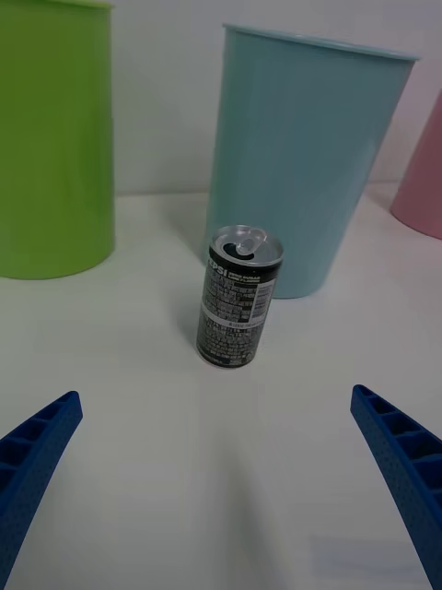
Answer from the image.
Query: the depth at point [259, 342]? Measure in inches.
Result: Roughly 11.7 in.
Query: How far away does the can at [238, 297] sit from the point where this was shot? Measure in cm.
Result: 24.8 cm from the camera.
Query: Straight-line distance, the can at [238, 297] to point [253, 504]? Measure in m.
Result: Looks like 0.127 m.
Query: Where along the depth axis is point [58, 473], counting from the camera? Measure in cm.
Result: 21.2 cm from the camera.
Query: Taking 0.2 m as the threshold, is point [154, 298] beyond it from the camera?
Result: yes
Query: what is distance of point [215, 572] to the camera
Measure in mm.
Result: It's 182 mm away.
